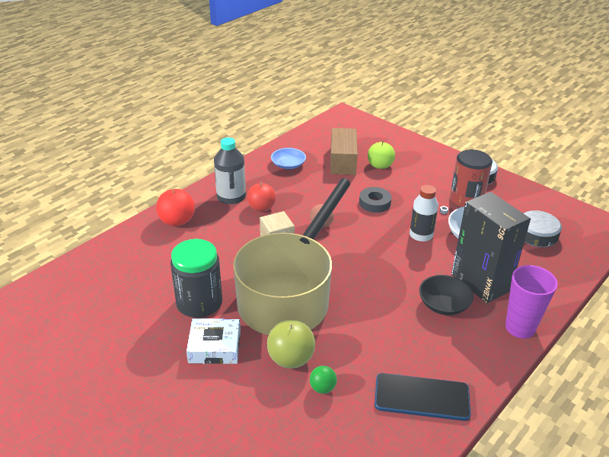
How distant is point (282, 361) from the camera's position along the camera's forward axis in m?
1.068

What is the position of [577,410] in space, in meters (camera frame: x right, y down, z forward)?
(0.724, 0.482, 1.791)

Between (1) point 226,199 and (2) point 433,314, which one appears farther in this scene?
(1) point 226,199

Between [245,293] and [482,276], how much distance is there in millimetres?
427

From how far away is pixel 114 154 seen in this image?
9.030 ft

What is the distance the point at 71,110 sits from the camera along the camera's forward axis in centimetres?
304.0

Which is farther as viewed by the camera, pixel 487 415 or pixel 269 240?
pixel 269 240

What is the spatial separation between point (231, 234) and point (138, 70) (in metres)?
2.261

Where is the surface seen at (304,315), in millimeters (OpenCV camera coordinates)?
(-1, 147, 1137)

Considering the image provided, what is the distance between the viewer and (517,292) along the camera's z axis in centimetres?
110.8

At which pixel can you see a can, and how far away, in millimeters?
(542, 229), 1347 millimeters

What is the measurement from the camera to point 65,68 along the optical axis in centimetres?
337.9

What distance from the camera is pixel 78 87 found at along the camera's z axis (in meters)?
3.217

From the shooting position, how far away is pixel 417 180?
1543 millimetres

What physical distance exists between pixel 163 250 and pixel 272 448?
0.501 metres

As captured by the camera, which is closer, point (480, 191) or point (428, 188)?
point (428, 188)

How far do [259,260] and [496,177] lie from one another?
63.3 centimetres

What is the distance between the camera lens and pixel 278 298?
109.9cm

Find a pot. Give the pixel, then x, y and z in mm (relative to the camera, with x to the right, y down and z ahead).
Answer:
(286, 274), at (-34, 87, 1277)
